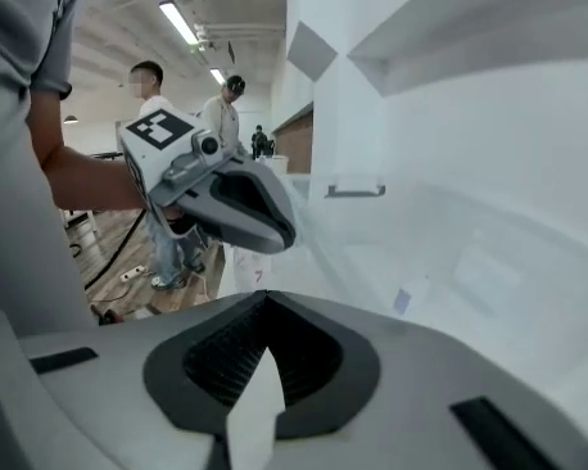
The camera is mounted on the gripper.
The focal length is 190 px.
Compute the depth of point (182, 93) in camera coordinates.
3.836 meters

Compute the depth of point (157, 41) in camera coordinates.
1.985 meters

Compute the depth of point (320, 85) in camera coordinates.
0.805 meters

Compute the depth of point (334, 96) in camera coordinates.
0.663 meters

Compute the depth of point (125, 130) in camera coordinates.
0.124 meters

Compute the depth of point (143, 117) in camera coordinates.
0.137 meters

